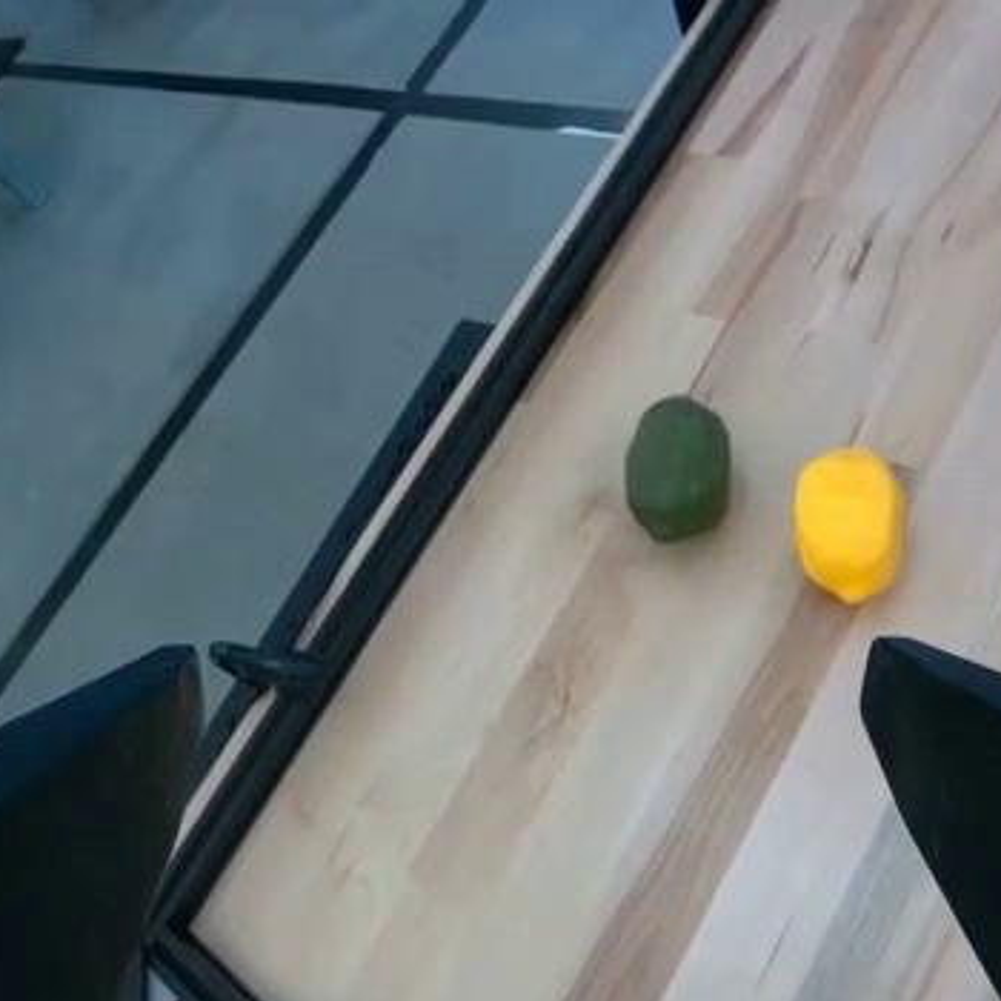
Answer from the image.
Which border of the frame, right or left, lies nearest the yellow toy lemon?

Right.

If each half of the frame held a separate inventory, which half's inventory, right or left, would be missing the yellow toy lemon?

Left.

